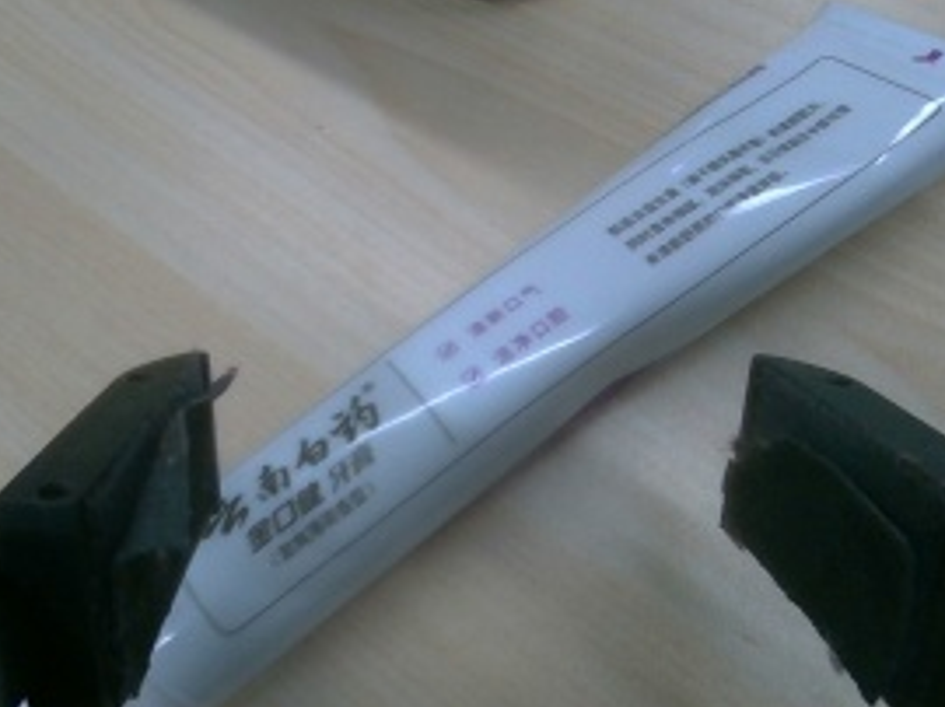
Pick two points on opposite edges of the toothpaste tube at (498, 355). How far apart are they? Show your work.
True span ≈ 2.8 cm
Edges: (456, 297), (555, 433)
Span in pixels = √((555 − 456)² + (433 − 297)²) = 168 px
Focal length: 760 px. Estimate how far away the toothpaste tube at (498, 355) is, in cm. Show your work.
Distance = focal length × true span / span in pixels = 760 × 2.8 / 168 = 12.7 cm
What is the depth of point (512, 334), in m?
0.12
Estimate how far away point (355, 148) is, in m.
0.17
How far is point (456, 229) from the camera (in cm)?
16.1
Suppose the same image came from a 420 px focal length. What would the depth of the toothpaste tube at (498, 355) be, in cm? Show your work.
Distance = focal length × true span / span in pixels = 420 × 2.8 / 168 = 7.0 cm
